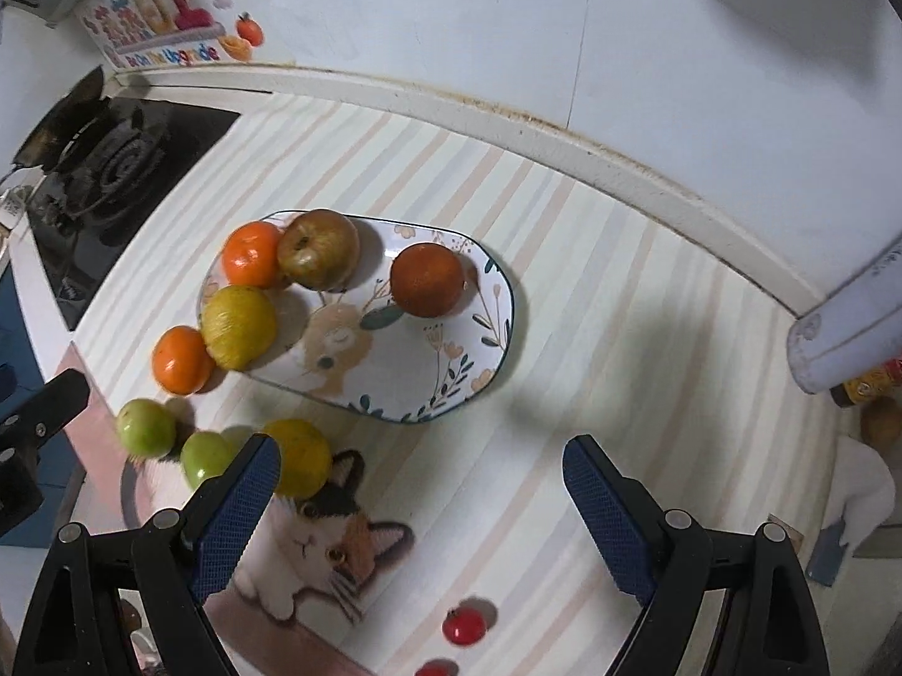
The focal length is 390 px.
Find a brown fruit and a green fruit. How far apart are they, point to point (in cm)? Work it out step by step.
Brown fruit: pixel (427, 273), depth ≈ 26.4 cm
Green fruit: pixel (147, 428), depth ≈ 26.1 cm
Difference in the image plane ≈ 26.7 cm
Depth difference = 26.4 - 26.1 = 0.3 cm
Distance = √(difference in the image plane² + depth difference²) = √(26.7² + 0.3²) = 26.7 cm
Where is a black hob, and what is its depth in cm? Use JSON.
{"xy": [136, 149], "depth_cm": 45.9}
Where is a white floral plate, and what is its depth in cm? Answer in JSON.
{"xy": [351, 349], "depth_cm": 30.4}
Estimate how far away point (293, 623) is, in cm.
23.5
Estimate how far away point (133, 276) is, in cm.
38.4
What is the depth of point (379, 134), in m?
0.401
